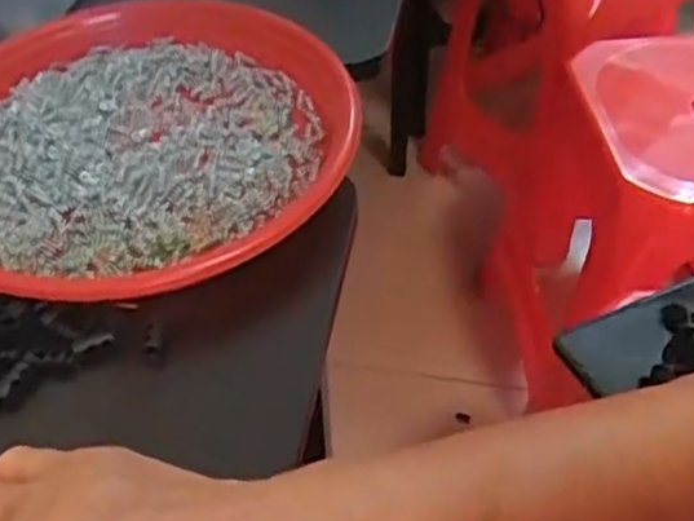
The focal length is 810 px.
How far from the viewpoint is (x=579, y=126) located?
42.55 inches

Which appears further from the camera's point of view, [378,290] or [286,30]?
[378,290]

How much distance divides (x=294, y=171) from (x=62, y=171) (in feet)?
0.394

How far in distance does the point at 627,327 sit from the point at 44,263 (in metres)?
0.480

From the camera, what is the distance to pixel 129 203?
40.0 centimetres

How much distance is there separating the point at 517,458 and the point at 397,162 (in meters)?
1.300

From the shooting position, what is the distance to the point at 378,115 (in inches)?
69.03

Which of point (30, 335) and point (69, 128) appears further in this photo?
point (69, 128)

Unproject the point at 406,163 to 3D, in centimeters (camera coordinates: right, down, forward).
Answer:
(11.5, -18.9, 158.3)

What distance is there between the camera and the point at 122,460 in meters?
0.267

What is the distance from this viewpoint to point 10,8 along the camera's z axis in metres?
0.492

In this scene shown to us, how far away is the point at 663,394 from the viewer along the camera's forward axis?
36.0 cm

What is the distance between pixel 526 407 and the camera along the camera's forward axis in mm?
1257

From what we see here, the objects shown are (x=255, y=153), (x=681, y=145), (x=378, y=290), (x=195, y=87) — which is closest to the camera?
(x=255, y=153)

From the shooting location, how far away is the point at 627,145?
3.110 feet

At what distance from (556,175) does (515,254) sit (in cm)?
30.0

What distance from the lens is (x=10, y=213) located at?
39.5 centimetres

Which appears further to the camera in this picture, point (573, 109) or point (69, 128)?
point (573, 109)

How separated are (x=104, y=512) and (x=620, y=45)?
91.0cm

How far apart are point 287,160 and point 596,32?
0.889m

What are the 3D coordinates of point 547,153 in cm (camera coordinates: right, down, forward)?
(29.4, -15.8, 120.7)

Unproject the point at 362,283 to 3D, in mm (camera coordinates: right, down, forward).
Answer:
(33, 50, 1766)

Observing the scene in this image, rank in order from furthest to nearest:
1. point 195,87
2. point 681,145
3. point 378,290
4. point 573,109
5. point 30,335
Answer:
point 378,290
point 573,109
point 681,145
point 195,87
point 30,335
